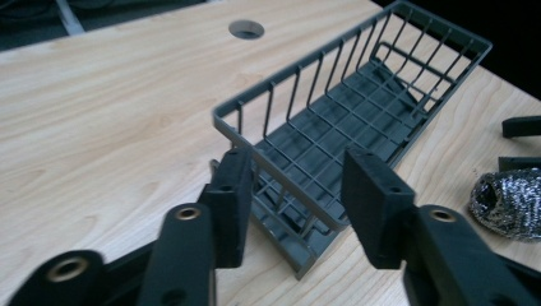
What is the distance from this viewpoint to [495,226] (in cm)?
23.0

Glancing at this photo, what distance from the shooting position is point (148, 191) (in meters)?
0.23

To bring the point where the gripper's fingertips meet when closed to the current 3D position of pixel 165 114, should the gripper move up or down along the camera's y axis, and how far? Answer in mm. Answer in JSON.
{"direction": "up", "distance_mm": 47}

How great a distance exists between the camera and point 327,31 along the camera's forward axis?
1.340 ft

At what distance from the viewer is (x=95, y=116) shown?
264mm

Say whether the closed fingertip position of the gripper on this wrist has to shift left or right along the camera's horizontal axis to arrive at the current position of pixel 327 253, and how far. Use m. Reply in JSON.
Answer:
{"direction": "right", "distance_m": 0.035}

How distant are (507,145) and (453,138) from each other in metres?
0.07

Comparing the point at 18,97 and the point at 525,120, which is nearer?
the point at 18,97

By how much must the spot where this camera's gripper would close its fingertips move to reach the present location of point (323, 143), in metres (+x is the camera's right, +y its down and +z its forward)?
(0.040, -0.017, 0.149)

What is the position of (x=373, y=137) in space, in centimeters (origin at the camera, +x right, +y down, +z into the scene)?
(10.3, -1.6, 27.7)

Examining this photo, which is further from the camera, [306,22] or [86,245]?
[306,22]

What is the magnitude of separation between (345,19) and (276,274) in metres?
0.40

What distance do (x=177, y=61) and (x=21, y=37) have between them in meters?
1.50

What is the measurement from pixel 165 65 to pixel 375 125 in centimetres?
24.3

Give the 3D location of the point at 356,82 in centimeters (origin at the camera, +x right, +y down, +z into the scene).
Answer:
(10.2, -8.4, 32.7)

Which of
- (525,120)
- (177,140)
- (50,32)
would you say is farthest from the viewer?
(50,32)

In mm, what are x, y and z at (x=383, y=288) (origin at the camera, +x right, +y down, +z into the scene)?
(84, 101, 206)

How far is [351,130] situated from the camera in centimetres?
27.9

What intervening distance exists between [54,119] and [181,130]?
0.384ft

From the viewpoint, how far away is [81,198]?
0.22 meters

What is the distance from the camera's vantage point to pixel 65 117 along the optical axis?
0.26 m

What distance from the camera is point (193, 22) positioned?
0.38 m

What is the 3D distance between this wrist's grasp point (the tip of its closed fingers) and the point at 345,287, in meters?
0.14

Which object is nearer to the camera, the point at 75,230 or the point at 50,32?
the point at 75,230

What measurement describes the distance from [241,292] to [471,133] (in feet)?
1.00

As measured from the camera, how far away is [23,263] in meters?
0.19

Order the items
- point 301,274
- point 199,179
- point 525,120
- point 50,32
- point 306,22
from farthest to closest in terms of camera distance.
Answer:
1. point 50,32
2. point 306,22
3. point 525,120
4. point 199,179
5. point 301,274
